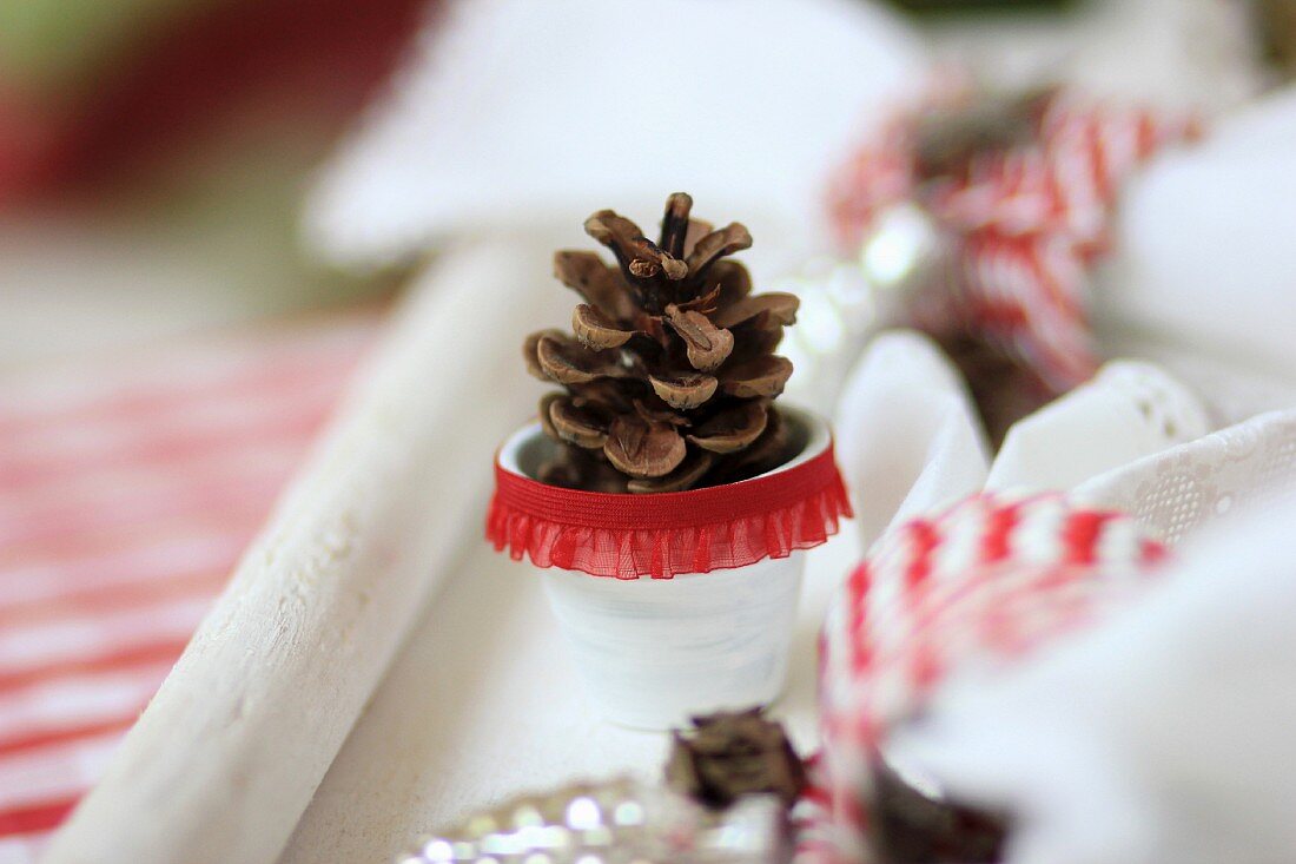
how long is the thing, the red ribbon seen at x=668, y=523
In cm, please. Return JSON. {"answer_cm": 5}
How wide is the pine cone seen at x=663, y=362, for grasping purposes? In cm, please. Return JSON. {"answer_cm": 4}
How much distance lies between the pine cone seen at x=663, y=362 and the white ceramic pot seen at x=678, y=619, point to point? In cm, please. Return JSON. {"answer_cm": 4}
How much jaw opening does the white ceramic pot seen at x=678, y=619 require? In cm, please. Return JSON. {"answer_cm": 5}
